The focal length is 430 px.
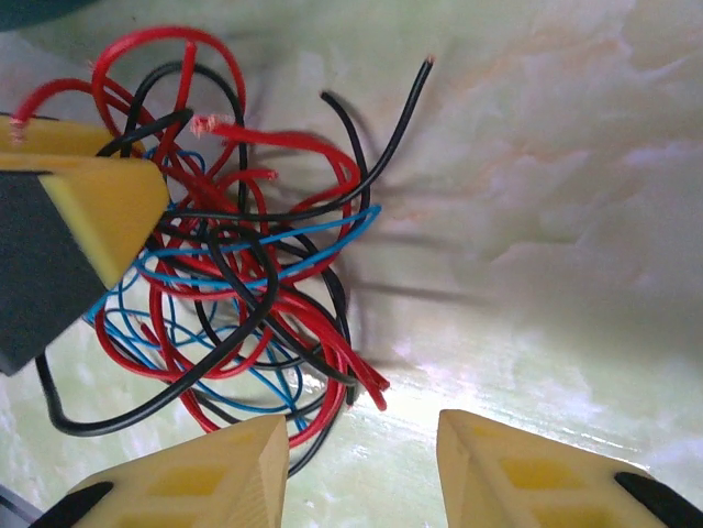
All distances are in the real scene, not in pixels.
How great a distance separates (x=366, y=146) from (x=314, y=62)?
4.2 cm

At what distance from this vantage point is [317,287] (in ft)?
0.583

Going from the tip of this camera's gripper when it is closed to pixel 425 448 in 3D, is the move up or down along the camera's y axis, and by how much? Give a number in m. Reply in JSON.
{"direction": "down", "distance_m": 0.034}

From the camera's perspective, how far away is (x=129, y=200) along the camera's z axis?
0.124 meters

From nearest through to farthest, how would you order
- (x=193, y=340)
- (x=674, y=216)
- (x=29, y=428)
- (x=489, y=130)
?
(x=674, y=216)
(x=489, y=130)
(x=193, y=340)
(x=29, y=428)

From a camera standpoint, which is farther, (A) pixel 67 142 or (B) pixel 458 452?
(A) pixel 67 142

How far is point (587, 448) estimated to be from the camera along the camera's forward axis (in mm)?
138

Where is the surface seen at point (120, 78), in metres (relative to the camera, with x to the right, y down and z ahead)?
(-0.122, -0.097, 0.221)

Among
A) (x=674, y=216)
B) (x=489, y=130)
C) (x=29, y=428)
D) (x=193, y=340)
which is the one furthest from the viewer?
(x=29, y=428)

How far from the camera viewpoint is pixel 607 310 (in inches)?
5.22

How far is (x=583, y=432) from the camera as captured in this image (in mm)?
138

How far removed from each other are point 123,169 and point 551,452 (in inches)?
4.99

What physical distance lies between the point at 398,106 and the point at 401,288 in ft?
0.222

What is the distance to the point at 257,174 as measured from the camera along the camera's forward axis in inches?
6.99

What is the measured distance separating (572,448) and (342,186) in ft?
0.396

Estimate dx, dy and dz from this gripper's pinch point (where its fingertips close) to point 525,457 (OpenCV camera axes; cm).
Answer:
(2.7, -0.4, -2.2)

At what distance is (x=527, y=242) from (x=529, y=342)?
3.4cm

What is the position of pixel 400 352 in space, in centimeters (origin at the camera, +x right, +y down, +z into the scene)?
(1.8, 3.4, 16.4)

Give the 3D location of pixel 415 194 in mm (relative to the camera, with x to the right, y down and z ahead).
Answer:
(22, -26, 157)

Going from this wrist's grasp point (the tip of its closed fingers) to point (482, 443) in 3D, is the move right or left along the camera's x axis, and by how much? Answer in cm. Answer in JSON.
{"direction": "right", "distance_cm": 2.1}

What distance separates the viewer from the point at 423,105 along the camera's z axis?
153 millimetres

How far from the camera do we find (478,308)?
0.150m

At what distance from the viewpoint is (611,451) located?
13.5 centimetres

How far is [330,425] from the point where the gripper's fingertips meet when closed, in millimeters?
92

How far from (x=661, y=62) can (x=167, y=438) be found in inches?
10.37

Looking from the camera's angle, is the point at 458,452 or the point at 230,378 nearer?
the point at 458,452
